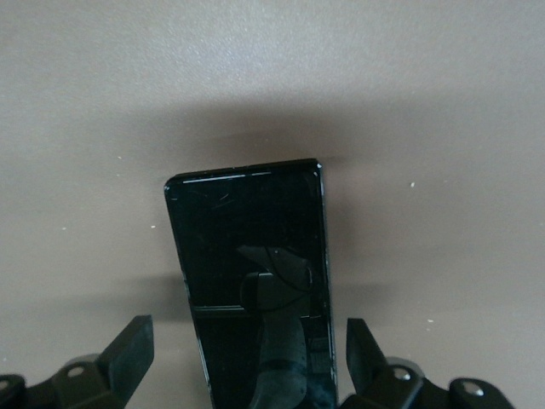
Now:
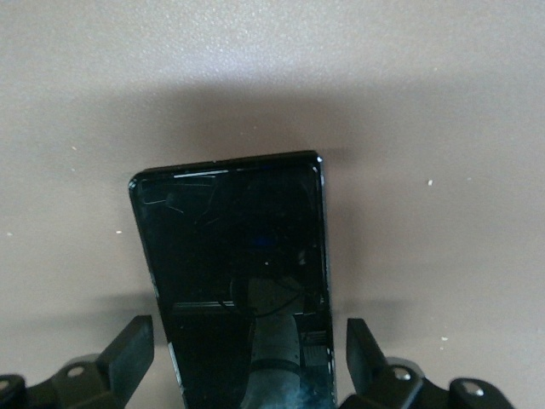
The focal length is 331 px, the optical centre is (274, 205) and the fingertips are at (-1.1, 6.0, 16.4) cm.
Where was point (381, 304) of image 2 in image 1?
[374, 289]
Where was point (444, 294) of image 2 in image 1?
[429, 280]
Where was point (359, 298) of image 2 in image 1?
[354, 283]
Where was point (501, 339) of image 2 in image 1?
[482, 321]
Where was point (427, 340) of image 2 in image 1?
[415, 322]
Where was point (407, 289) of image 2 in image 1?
[397, 275]
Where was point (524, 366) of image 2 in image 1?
[503, 347]
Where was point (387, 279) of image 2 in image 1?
[378, 266]
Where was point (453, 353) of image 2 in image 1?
[438, 334]
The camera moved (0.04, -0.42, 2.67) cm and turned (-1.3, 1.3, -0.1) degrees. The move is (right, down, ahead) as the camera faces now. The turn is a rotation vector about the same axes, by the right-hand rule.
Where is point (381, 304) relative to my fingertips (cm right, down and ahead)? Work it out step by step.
In image 1: (374, 289)
Lens distortion: small
Without the rotation = (374, 289) rotated by (1.3, -1.3, 0.1) degrees = (365, 281)
Parallax in y = 281 − 304 = -23 px
Pixels from centre = 281 − 205 = 76 px
Depth = (focal length × move down − pixels from centre × move ahead) / parallax = (331 × (-0.42) − 76 × 2.67) / (-23) = (-139.02 − 202.92) / (-23) = -341.94 / (-23) = 14.9 cm
Right of the camera = (x − centre x) × depth / focal length = (381 − 274) × 14.9 / 331 = 4.8 cm
Down from the camera = (y − centre y) × depth / focal length = (304 − 205) × 14.9 / 331 = 4.5 cm
From the fingertips = (right, down, depth) − fingertips = (4.8, 4.5, 14.9) − (-1.1, 6.0, 16.4) = (5.9, -1.5, -1.5) cm
Between the fingers? no
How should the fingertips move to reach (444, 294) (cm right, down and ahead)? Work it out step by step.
In image 1: (429, 280)
Lens distortion: small
Without the rotation = (429, 280) rotated by (1.3, -1.3, 0.1) degrees = (419, 272)
Parallax in x = 419 − 444 = -25 px
Pixels from centre = 419 − 274 = 145 px
Depth = (focal length × move right − pixels from centre × move ahead) / parallax = (331 × 0.04 − 145 × 2.67) / (-25) = (13.24 − 387.15) / (-25) = -373.91 / (-25) = 15.0 cm
Right of the camera = (x − centre x) × depth / focal length = (444 − 274) × 15.0 / 331 = 7.7 cm
Down from the camera = (y − centre y) × depth / focal length = (294 − 205) × 15.0 / 331 = 4.0 cm
From the fingertips = (right, down, depth) − fingertips = (7.7, 4.0, 15.0) − (-1.1, 6.0, 16.4) = (8.8, -2.0, -1.4) cm
Between the fingers? no
